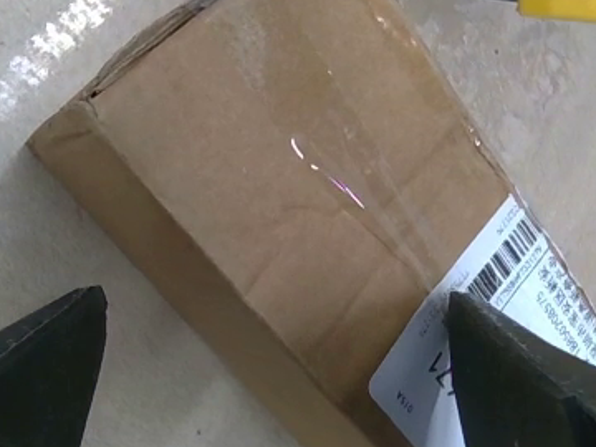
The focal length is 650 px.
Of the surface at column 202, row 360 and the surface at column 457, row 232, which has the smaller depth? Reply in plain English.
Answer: That's the surface at column 457, row 232.
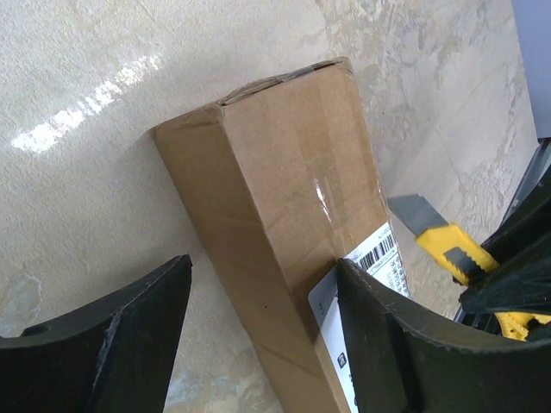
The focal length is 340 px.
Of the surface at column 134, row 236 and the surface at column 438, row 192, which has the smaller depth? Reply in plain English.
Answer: That's the surface at column 134, row 236.
